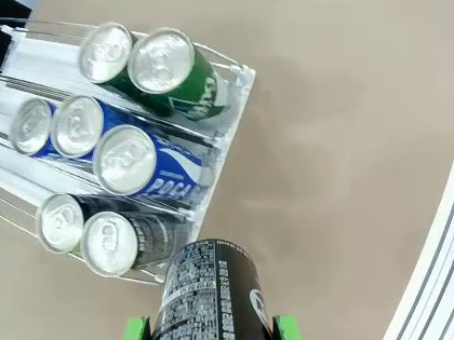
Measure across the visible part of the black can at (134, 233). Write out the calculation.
Physical size ≈ 4.5 cm
Opposite edges: (134, 212), (134, 268)
Size in the image = 268 - 212 = 56 px
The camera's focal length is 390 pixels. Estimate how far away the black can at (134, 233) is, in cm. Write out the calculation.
Distance = focal length · physical size / size in the image = 390 · 4.5 / 56 = 31.3 cm
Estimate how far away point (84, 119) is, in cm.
28.9
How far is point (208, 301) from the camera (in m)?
0.137
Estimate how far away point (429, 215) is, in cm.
34.2
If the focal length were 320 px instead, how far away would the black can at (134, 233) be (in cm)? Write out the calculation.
Distance = focal length · physical size / size in the image = 320 · 4.5 / 56 = 25.7 cm
